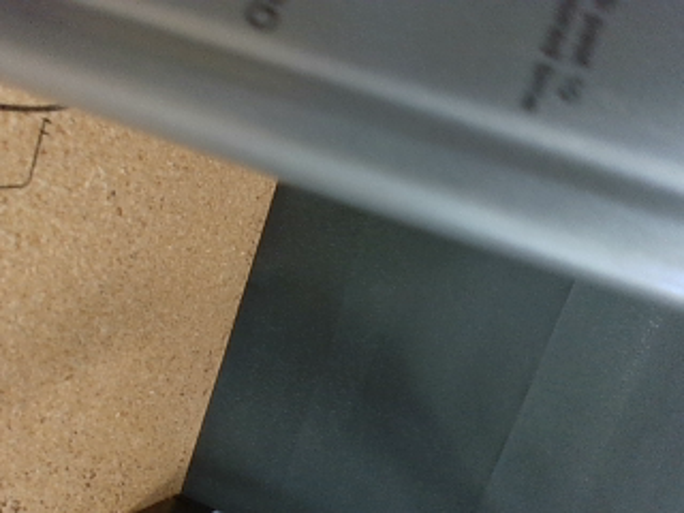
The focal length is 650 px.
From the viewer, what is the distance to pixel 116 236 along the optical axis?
0.873 feet

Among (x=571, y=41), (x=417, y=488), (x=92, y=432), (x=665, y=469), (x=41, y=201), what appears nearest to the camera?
(x=571, y=41)

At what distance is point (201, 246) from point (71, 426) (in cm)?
10.9

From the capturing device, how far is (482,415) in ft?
1.355

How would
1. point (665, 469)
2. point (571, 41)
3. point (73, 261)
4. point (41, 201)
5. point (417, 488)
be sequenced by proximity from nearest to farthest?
1. point (571, 41)
2. point (41, 201)
3. point (73, 261)
4. point (665, 469)
5. point (417, 488)

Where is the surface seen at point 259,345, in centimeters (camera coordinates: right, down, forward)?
(-6.3, 6.2, 44.6)

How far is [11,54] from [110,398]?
280 millimetres

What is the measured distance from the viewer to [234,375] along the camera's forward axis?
1.492 ft

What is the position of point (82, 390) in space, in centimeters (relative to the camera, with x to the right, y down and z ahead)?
(-11.7, 5.9, 28.5)

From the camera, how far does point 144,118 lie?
0.193ft

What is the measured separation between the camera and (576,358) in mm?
392

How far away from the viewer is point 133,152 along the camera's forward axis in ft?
0.842

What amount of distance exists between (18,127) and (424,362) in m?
0.287

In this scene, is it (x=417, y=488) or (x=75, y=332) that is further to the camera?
(x=417, y=488)

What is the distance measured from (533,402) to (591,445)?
0.136 feet

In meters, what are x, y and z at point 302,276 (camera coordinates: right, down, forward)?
(-0.033, 0.015, 0.431)

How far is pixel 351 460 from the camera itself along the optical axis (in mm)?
443

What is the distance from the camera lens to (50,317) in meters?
0.244

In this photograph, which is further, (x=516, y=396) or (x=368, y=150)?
(x=516, y=396)

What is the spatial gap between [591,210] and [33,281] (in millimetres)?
216

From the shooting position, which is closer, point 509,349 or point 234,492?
point 509,349

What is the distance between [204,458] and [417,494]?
154 millimetres

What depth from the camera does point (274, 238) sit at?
43.2 cm
